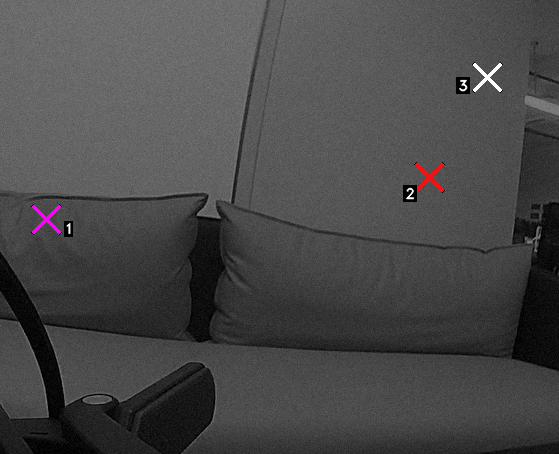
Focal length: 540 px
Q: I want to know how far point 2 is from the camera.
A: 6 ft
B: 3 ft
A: A: 6 ft
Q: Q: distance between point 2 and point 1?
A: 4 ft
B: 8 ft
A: A: 4 ft
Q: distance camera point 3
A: 6 ft
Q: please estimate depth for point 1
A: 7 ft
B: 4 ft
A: B: 4 ft
